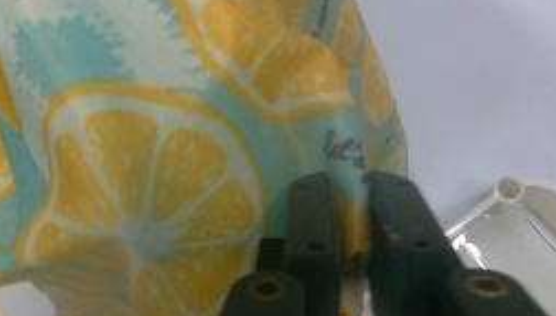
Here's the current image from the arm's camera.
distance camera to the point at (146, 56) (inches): 4
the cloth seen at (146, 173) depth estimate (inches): 4
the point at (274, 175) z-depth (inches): 4
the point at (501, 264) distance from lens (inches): 11
